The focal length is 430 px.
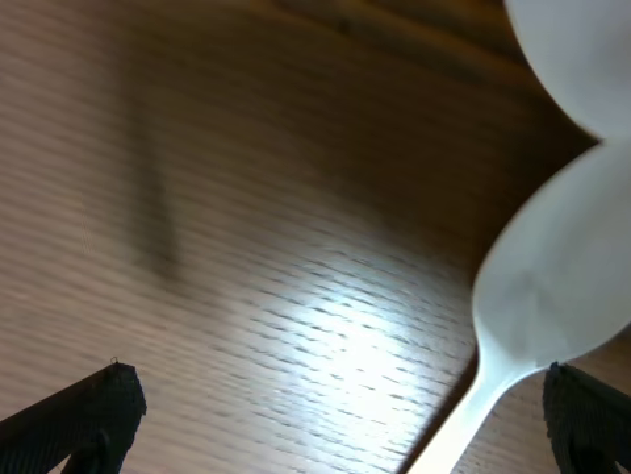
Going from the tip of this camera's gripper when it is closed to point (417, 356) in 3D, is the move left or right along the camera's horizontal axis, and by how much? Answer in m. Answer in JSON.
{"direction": "right", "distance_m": 0.024}

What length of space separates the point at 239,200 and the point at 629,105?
3.62 inches

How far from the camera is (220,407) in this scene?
130 mm

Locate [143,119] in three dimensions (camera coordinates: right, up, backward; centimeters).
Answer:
(-4.2, 2.9, -10.7)

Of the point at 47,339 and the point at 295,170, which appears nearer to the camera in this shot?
the point at 295,170

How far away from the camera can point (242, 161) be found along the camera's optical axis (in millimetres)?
107

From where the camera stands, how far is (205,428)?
0.13 m

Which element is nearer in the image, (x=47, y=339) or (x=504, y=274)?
(x=504, y=274)

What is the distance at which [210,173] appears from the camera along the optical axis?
4.31 inches

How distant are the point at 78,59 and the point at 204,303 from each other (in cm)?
6.8

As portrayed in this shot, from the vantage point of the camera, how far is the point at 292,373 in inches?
4.84

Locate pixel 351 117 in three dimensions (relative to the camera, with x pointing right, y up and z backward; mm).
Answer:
(9, 28, -101)

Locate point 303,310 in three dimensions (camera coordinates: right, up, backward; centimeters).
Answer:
(-0.3, -2.0, -11.7)

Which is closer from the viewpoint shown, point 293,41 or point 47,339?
point 293,41

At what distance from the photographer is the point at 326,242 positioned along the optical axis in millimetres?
111

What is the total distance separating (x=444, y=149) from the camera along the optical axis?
0.327 ft

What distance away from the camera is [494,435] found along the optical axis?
121 millimetres

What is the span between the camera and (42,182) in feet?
0.38

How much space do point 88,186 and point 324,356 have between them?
0.255 ft

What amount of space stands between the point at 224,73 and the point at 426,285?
72 mm

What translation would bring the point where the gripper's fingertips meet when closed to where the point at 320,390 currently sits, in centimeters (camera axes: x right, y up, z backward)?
(-0.3, -1.0, -2.8)

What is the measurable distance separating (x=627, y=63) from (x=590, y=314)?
2.32 inches

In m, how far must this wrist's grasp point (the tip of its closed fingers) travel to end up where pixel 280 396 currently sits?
0.04

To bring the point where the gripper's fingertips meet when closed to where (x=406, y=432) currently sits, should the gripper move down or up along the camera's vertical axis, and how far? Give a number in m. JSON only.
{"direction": "down", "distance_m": 0.024}

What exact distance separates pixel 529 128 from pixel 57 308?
0.14 meters
